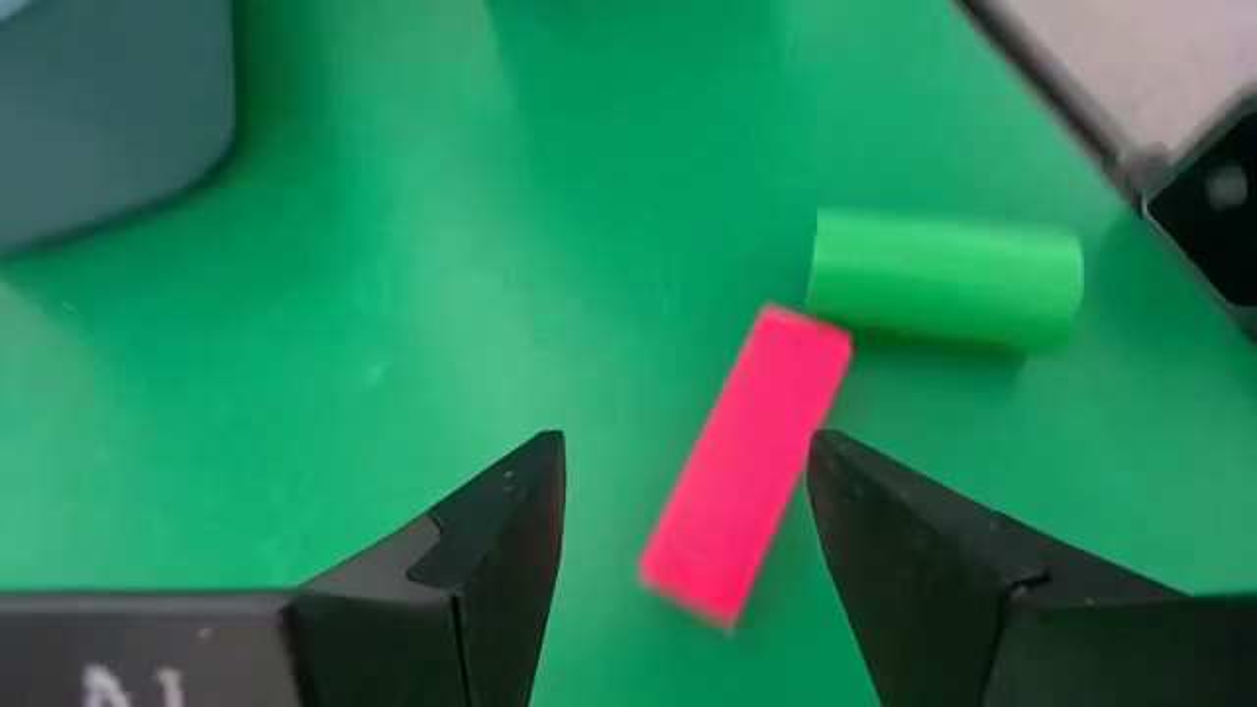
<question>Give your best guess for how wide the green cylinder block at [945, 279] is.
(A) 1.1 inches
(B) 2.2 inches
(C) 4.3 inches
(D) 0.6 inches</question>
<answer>A</answer>
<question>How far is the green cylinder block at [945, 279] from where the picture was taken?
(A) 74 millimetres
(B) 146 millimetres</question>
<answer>B</answer>
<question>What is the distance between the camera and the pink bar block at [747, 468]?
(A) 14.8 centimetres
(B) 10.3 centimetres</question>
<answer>A</answer>
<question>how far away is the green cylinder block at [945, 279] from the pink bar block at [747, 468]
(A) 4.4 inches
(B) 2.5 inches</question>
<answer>B</answer>
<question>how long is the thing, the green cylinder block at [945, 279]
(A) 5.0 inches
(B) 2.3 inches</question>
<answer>B</answer>
